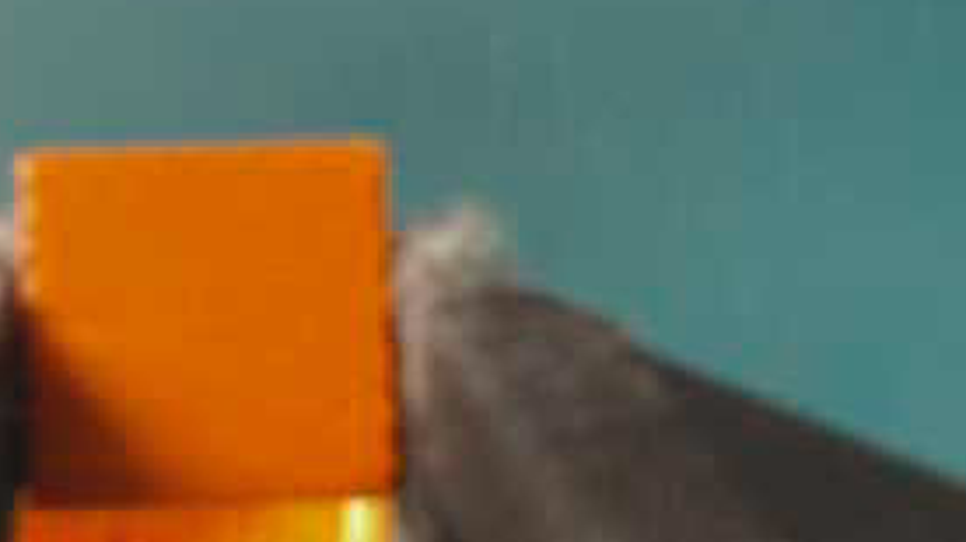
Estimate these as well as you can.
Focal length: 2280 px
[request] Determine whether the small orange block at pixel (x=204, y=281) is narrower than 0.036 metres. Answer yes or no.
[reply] yes
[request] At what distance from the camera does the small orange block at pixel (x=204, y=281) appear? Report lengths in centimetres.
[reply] approx. 15.5 centimetres
